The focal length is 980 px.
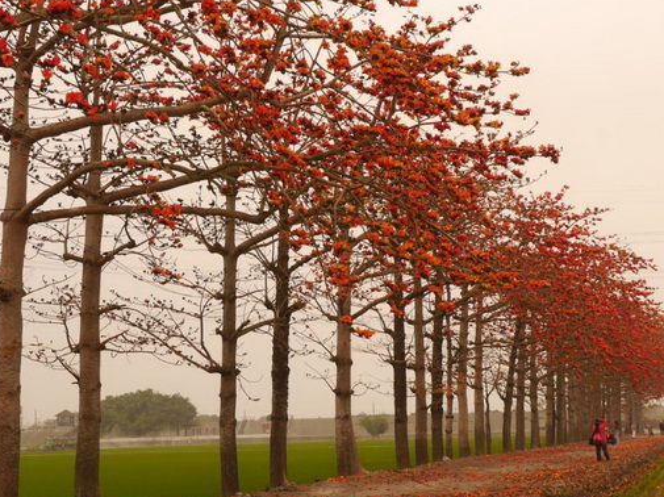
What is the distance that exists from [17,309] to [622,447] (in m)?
46.6

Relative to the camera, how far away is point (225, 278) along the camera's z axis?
76.5 ft

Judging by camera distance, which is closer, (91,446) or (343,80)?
(343,80)

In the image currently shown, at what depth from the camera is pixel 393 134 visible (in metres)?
12.9

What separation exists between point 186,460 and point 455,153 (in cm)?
5012

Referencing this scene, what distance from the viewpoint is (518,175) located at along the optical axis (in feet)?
54.4

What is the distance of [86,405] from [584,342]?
77.5 ft

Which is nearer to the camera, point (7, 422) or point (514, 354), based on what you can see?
point (7, 422)

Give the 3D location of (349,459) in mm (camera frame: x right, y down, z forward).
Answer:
(522, 6449, 29751)

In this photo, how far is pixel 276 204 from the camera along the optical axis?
40.7ft

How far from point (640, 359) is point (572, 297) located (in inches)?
1003

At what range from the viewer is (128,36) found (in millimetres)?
11679

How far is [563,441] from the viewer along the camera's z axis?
69.7m

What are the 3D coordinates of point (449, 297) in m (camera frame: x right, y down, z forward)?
(4.61, 1.95, 38.71)

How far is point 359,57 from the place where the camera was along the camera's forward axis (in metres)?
12.0

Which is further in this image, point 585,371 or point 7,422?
point 585,371

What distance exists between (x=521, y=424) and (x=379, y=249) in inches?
1760

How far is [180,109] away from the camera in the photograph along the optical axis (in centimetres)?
1361

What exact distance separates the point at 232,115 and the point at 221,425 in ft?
43.2

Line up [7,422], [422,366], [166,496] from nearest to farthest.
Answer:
[7,422]
[166,496]
[422,366]

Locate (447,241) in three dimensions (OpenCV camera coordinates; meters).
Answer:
(1.50, -0.09, 12.72)

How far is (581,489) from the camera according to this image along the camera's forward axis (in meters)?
24.8

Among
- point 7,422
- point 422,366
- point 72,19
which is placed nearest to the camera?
point 72,19
